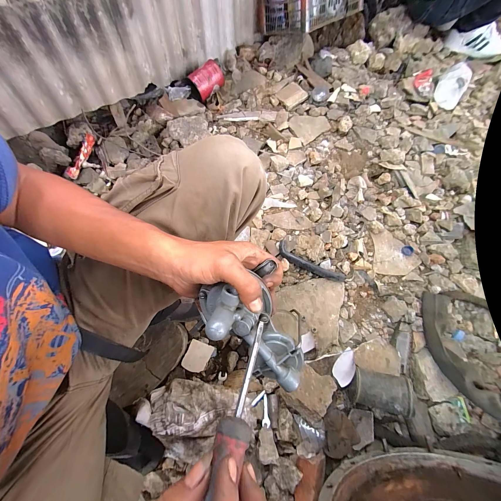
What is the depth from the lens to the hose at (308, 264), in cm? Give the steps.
Edges: (278, 244), (344, 282)
Real size parallel to the image plane ≈ 22.5 cm
Size in pixels = √((344 − 278)² + (282 − 244)²) = 76 px
Focal length ≈ 230 px
Distance from the camera = focal length × real size / size in pixels = 230 × 22.5 / 76 = 68.1 cm
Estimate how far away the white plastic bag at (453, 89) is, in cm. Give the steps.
Edges: (466, 63), (438, 107)
Real size parallel to the image plane ≈ 19.6 cm
Size in pixels = √((466 − 438)² + (107 − 63)²) = 52 px
Distance from the camera = focal length × real size / size in pixels = 230 × 19.6 / 52 = 86.7 cm
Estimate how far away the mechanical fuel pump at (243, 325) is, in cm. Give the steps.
Edges: (226, 284), (285, 390)
Real size parallel to the image plane ≈ 12.4 cm
Size in pixels = √((285 − 226)² + (390 − 284)²) = 121 px
Distance from the camera = focal length × real size / size in pixels = 230 × 12.4 / 121 = 23.6 cm
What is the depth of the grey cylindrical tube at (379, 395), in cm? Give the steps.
Edges: (345, 388), (414, 407)
Real size parallel to the image plane ≈ 16.5 cm
Size in pixels = √((414 − 345)² + (407 − 388)²) = 72 px
Distance from the camera = focal length × real size / size in pixels = 230 × 16.5 / 72 = 52.7 cm
